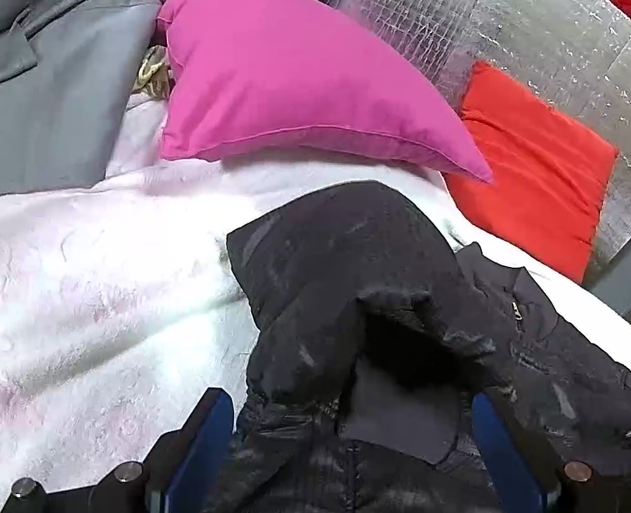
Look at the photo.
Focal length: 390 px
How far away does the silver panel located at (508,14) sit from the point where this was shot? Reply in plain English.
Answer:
It's roughly 24.7 in from the lens.
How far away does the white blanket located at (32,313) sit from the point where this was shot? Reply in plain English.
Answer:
It's roughly 8.1 in from the lens.
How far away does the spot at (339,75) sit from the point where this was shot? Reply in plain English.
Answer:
It's roughly 13.0 in from the lens.
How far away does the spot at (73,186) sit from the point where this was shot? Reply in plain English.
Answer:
It's roughly 12.8 in from the lens.
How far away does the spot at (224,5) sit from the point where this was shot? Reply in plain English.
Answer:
It's roughly 13.0 in from the lens.
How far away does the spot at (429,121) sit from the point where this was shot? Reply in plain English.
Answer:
It's roughly 15.5 in from the lens.
